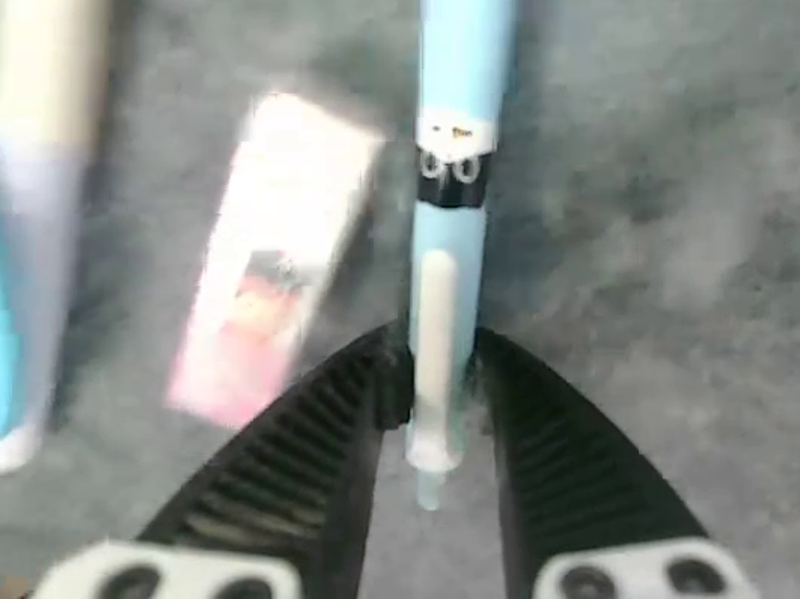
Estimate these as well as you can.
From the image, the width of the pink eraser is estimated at 19 mm.
